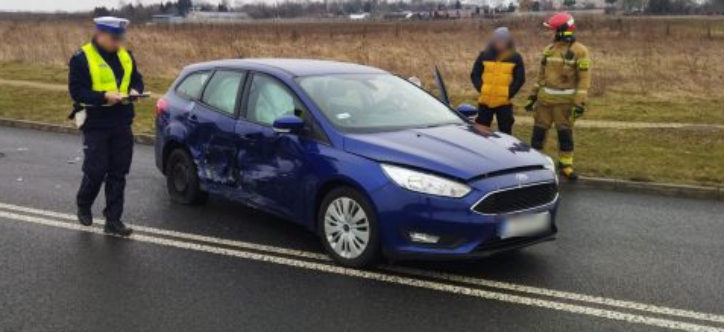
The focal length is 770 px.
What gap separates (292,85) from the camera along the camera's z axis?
6421mm

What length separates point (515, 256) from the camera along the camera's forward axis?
6128 millimetres

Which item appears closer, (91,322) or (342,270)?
(91,322)

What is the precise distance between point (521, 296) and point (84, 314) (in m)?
2.83

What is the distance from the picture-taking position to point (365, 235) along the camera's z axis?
5556 millimetres

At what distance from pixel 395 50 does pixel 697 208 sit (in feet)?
66.6

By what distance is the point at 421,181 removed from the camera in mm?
5288

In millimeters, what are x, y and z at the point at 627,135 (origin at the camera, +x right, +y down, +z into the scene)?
(4116, -470, 12194)

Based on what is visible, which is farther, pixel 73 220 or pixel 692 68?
pixel 692 68

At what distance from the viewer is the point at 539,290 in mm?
5357

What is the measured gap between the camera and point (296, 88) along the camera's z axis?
6.36 m

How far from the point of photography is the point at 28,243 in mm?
6305

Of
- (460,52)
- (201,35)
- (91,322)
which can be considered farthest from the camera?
(201,35)

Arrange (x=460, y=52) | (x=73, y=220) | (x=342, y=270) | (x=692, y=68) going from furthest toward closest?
(x=460, y=52), (x=692, y=68), (x=73, y=220), (x=342, y=270)

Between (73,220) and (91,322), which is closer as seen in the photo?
(91,322)

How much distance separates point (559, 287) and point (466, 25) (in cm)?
5085

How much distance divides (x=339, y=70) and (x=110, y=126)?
6.72ft

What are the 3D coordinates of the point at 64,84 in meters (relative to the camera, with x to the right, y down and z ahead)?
(-7.86, -2.17, 20.21)

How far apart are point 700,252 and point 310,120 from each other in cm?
332

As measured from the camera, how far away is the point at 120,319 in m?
4.68

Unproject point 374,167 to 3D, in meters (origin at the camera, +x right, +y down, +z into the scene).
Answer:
(0.08, 0.01, 5.45)

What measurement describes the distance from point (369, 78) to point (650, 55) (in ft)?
74.5

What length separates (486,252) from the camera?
5.33 meters
